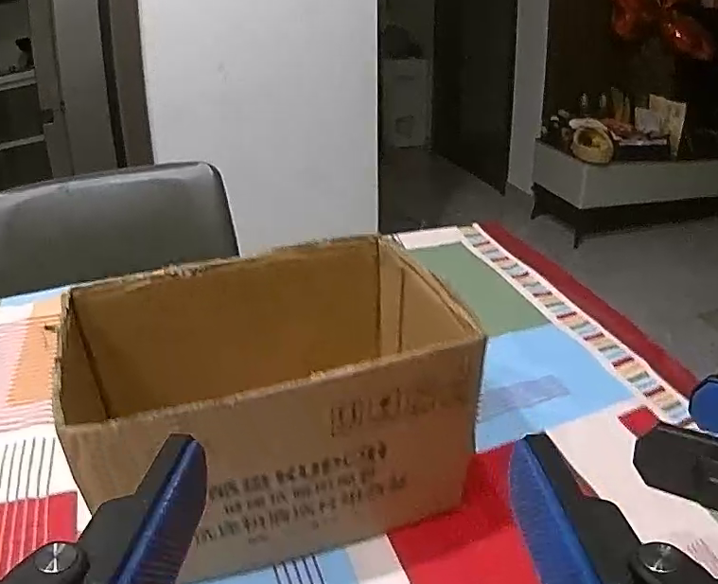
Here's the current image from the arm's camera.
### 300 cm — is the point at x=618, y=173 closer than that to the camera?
Yes

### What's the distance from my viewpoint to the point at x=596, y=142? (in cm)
222.3

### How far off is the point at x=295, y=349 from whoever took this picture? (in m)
0.438

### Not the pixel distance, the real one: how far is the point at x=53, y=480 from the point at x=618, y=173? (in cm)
241.6

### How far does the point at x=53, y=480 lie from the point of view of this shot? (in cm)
39.7

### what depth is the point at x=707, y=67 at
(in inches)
98.0

